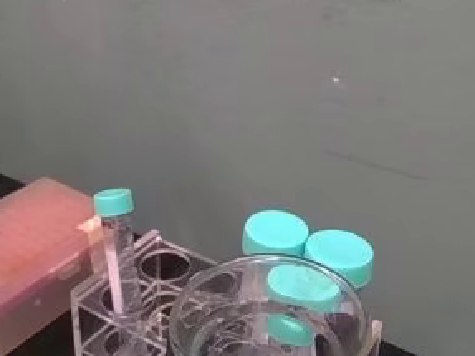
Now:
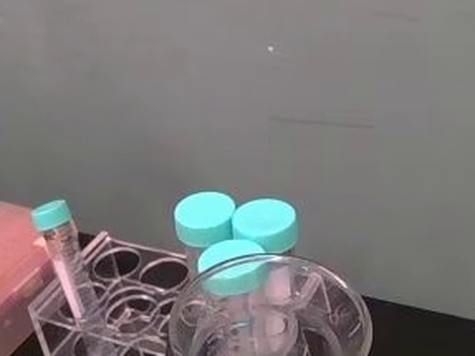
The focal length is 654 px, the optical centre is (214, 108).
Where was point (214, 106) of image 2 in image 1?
[264, 126]
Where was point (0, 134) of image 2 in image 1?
[40, 111]
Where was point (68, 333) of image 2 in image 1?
[104, 325]
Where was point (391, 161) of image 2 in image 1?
[435, 218]
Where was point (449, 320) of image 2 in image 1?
out of view
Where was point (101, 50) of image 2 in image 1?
[162, 48]
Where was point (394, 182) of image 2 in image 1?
[434, 240]
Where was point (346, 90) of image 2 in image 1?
[405, 137]
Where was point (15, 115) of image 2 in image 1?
[59, 95]
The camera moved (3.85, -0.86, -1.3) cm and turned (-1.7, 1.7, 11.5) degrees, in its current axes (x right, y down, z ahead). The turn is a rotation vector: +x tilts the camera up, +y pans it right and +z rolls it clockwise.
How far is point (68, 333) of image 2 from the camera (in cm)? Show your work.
Match in image 1: (104, 325)
Lens distortion: small
With the camera's turn undone = (104, 325) rotated by (1.7, -1.7, -11.5) degrees = (129, 324)
Parallax in x = 129 - 68 = 61 px
Pixels from centre = 129 - 214 = -85 px
Depth = (focal length · move right - pixels from centre · move ahead) / parallax = (654 · 3.85 - (-85) · (-1.3)) / 61 = (2517.9 - 110.5) / 61 = 2407.4 / 61 = 39.5 cm
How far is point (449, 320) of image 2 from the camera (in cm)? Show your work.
Match in image 1: out of view, so can't triangulate
Depth by eye ≈ 41.7 cm
